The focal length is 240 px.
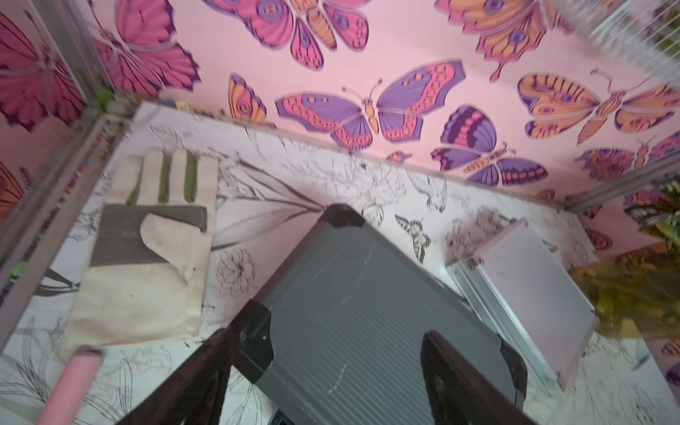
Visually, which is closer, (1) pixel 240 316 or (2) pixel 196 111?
(1) pixel 240 316

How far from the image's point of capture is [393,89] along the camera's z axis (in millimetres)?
417

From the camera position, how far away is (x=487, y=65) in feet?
1.262

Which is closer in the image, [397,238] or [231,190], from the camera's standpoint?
[231,190]

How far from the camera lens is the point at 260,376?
21.2 centimetres

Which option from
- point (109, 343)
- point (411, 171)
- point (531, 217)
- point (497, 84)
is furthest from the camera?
point (531, 217)

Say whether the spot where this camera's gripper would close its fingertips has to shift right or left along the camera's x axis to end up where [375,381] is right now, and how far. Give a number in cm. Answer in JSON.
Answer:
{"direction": "right", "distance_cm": 4.6}

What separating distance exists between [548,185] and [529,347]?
1.485ft

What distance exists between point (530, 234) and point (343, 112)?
0.451 metres

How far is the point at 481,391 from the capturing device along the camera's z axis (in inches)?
2.64

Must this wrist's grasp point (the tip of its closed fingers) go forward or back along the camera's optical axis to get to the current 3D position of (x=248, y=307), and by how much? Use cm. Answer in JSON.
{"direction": "forward", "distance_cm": 14.1}

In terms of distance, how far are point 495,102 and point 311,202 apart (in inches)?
14.95

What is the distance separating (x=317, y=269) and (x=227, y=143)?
30.1cm

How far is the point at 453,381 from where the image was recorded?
7.8 cm

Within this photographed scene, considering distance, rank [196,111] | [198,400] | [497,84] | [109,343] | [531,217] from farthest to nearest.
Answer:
1. [531,217]
2. [196,111]
3. [497,84]
4. [109,343]
5. [198,400]

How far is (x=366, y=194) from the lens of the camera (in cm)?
48.7

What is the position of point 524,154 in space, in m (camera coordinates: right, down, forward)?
(0.444, -0.114, 0.539)

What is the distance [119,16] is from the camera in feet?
1.096

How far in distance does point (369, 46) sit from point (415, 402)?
1.427 feet

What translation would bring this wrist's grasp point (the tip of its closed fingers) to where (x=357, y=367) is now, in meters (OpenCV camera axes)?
(0.028, 0.099, 0.144)

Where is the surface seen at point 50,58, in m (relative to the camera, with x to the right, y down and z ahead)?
(-0.382, -0.193, 0.325)

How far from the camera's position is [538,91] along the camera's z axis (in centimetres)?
41.9

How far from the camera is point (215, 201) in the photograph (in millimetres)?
371

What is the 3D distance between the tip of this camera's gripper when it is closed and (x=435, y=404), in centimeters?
4.3

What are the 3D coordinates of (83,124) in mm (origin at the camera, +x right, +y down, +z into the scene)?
(-409, -132, 394)

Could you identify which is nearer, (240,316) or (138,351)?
(240,316)

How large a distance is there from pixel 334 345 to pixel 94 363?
0.248 m
